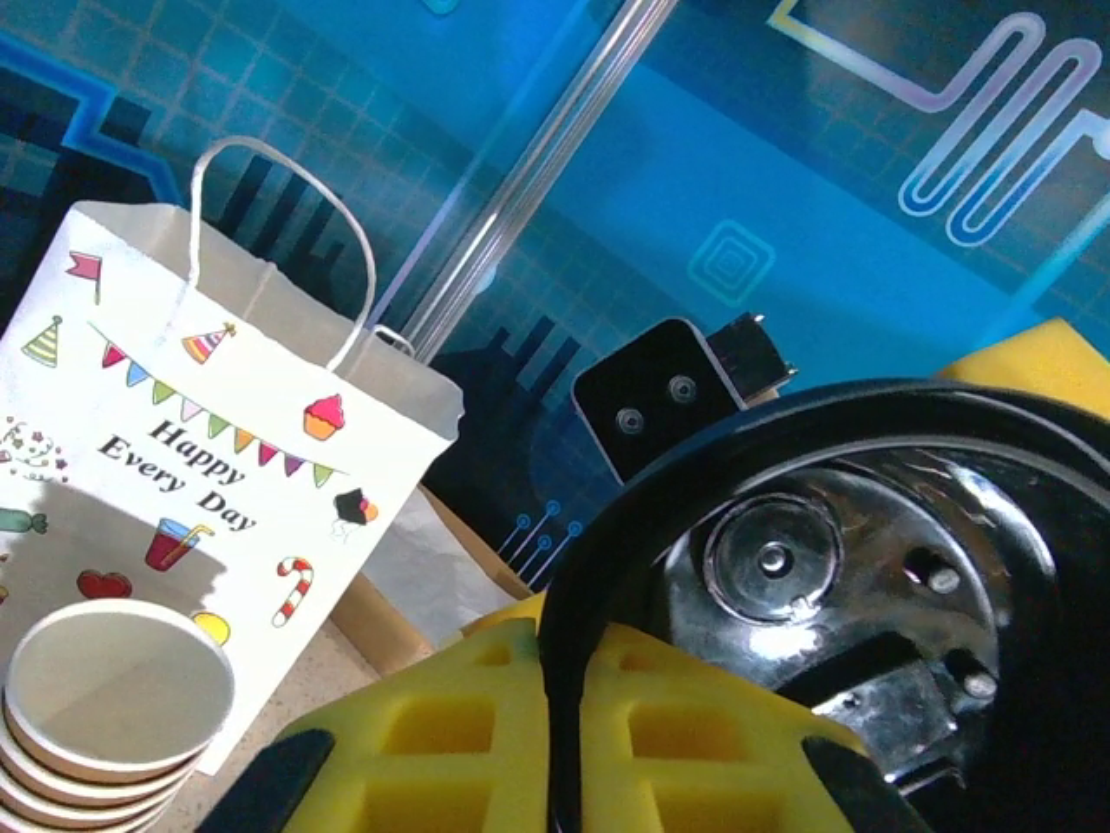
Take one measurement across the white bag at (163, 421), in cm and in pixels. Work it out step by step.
Actual span ≈ 21.0 cm
Endpoints: (16, 316), (362, 563)
Span in pixels = sqrt((362 - 16)^2 + (563 - 316)^2) = 425 px
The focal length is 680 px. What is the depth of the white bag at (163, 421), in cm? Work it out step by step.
Depth = focal length * actual span / span in pixels = 680 * 21.0 / 425 = 33.6 cm
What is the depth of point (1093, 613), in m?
0.093
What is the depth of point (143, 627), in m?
0.319
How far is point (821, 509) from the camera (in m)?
0.097
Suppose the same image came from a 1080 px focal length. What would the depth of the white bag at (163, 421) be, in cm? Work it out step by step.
Depth = focal length * actual span / span in pixels = 1080 * 21.0 / 425 = 53.4 cm
